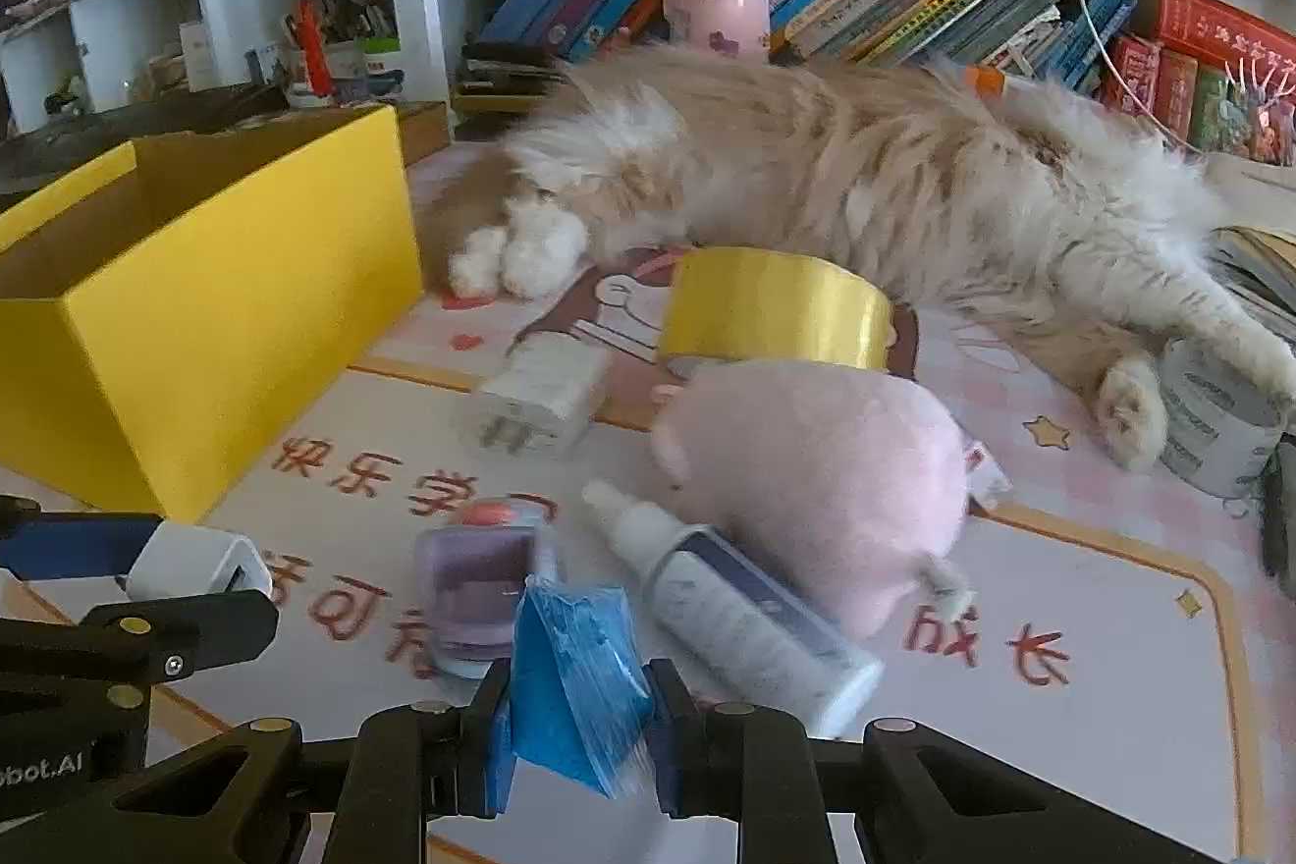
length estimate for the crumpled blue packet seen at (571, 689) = 31 mm.
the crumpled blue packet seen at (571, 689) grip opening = 22 mm.
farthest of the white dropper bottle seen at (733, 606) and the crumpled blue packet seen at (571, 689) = The white dropper bottle.
